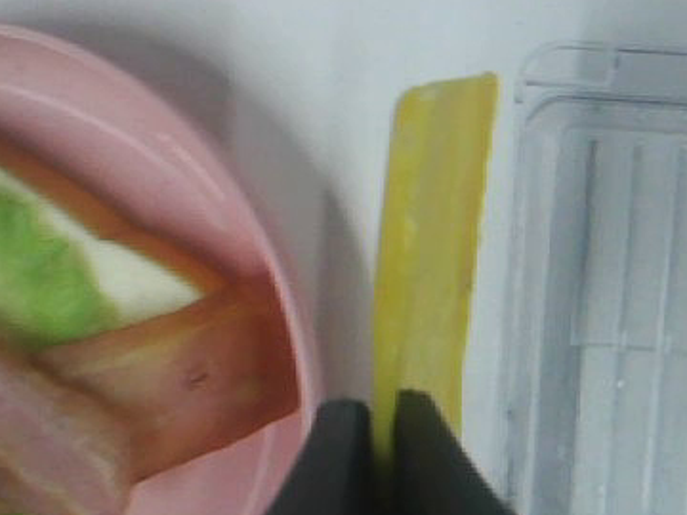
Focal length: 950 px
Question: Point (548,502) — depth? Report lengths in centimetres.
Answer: 26.8 cm

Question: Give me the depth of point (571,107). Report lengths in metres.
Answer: 0.252 m

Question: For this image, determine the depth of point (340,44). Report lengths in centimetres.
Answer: 26.4 cm

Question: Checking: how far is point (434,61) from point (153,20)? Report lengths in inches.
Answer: 3.3 in

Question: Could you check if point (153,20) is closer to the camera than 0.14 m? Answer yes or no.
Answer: No

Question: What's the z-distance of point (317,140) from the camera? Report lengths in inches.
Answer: 10.7 in

